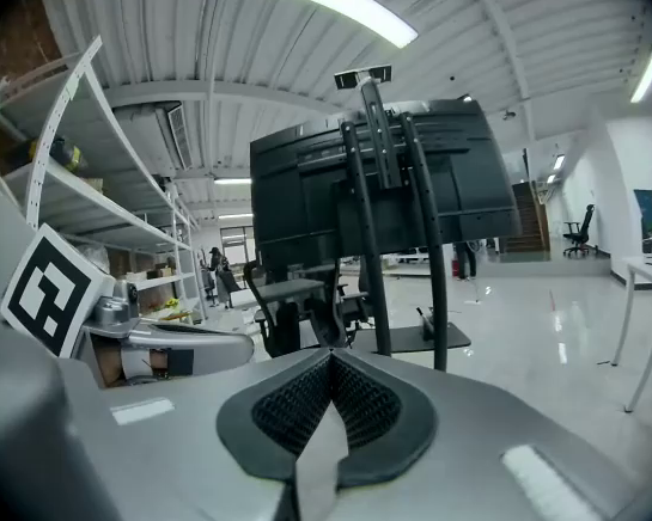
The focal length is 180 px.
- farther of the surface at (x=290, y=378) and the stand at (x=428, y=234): the stand at (x=428, y=234)
